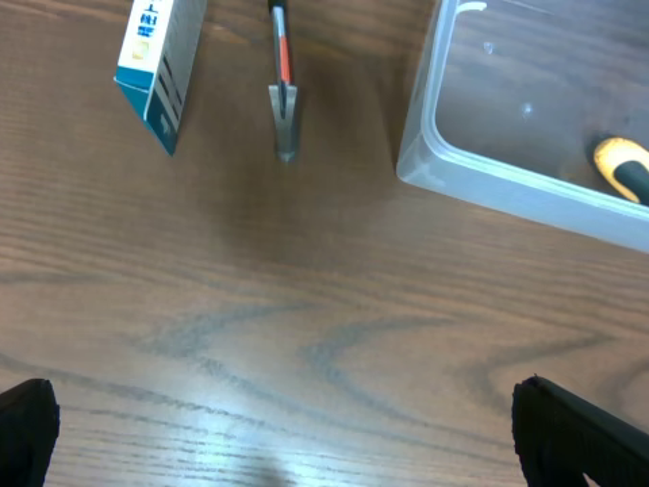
The camera sees point (x=623, y=130) at a depth of 34.4 centimeters.
The camera sees point (x=560, y=177) at a depth of 33.4 centimeters.
The camera sees point (x=618, y=50) at a depth of 35.1 centimeters.
The camera sees point (x=572, y=27) at a depth of 34.8 centimeters.
The camera sees point (x=46, y=265) at a depth of 28.4 centimeters.
The camera sees point (x=157, y=397) at a depth of 28.4 centimeters.
